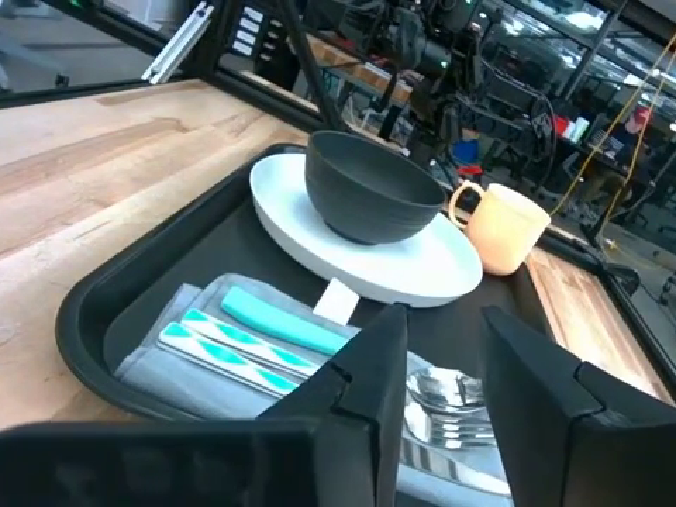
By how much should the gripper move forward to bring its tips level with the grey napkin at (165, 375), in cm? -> That'd be 10.0 cm.
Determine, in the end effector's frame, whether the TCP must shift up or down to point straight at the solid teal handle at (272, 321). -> To aim directly at the solid teal handle at (272, 321), the end effector must shift, in its own frame, down.
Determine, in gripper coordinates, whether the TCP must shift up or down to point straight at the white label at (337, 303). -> To aim directly at the white label at (337, 303), the end effector must shift, in its own frame, down.
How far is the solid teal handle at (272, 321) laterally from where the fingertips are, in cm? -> Roughly 10.2 cm to the left for the solid teal handle at (272, 321).
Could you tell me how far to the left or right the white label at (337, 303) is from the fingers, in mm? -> About 65 mm to the left.
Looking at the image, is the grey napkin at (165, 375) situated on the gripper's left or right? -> left
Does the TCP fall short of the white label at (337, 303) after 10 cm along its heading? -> Yes.
